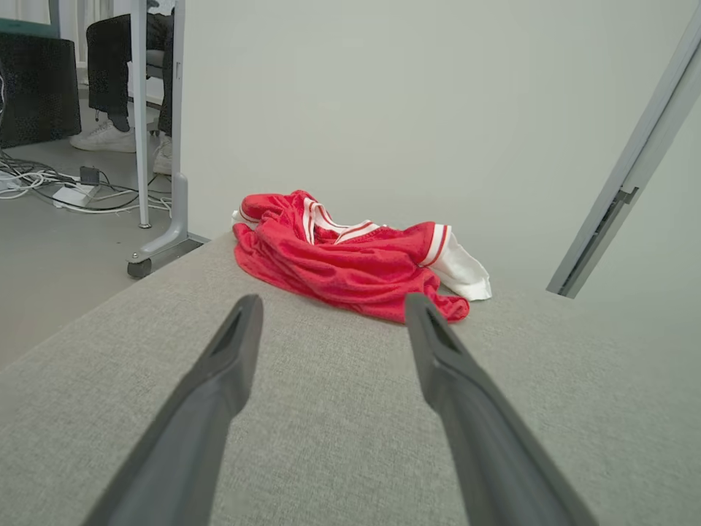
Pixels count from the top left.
Can you tell how far the garment seen at (350, 258) is from the camera?
A: 177 millimetres
B: 331 millimetres
C: 95 millimetres
D: 51 millimetres
Answer:
B: 331 millimetres
Is it the spot at (472, 211) or the spot at (613, 416) that's farther from the camera?
A: the spot at (472, 211)
B: the spot at (613, 416)
Answer:
A: the spot at (472, 211)
Find the depth of the spot at (443, 377).
A: 75 millimetres
B: 111 millimetres
C: 34 millimetres
D: 50 millimetres
Answer:
A: 75 millimetres
What's the distance between the spot at (472, 211) and the garment seen at (350, 258)?
A: 367 millimetres
B: 572 millimetres
Answer:
B: 572 millimetres
How far away does the spot at (599, 322) sit from the point where this was shot?
A: 428 millimetres
B: 213 millimetres
C: 1733 millimetres
D: 862 millimetres
Answer:
A: 428 millimetres
